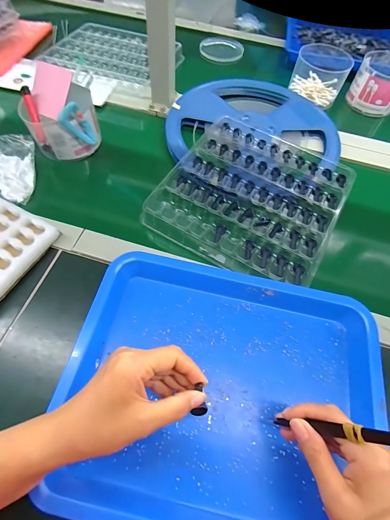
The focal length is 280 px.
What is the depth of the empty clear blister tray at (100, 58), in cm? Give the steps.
Endpoints: (38, 56), (149, 80)
Physical span ≈ 25.6 cm
Span in the image = sqrt((149 - 38)^2 + (80 - 56)^2) = 114 px
Depth = focal length * physical span / span in the image = 280 * 25.6 / 114 = 62.9 cm
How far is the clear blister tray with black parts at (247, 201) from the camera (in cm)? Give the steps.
Endpoints: (150, 193), (319, 266)
Physical span ≈ 29.0 cm
Span in the image = sqrt((319 - 150)^2 + (266 - 193)^2) = 184 px
Depth = focal length * physical span / span in the image = 280 * 29.0 / 184 = 44.1 cm
